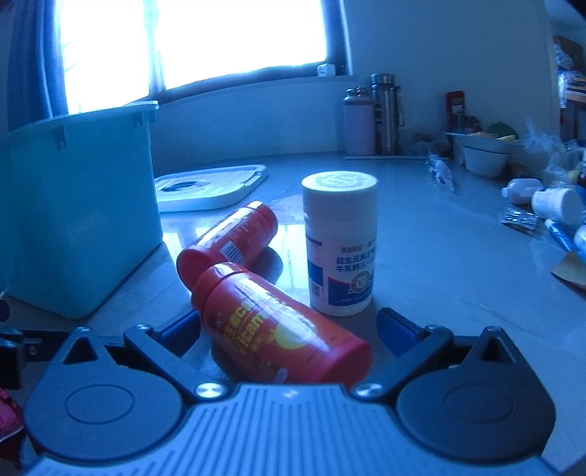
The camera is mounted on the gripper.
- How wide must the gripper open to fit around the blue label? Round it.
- Approximately 5 cm.
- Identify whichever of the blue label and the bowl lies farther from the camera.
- The bowl is the farther one.
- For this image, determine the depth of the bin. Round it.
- Its depth is about 17 cm.
